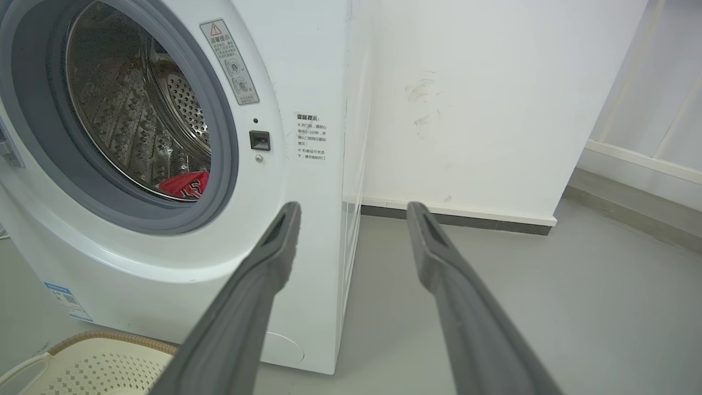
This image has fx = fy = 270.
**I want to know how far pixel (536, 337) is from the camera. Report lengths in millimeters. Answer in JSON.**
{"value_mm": 628}

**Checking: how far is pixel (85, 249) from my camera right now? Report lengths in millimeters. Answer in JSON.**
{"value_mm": 441}

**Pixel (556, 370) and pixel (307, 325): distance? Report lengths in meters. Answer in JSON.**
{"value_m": 0.541}

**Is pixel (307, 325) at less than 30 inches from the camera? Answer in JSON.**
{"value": true}

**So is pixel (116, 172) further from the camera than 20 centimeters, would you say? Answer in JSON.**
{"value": true}

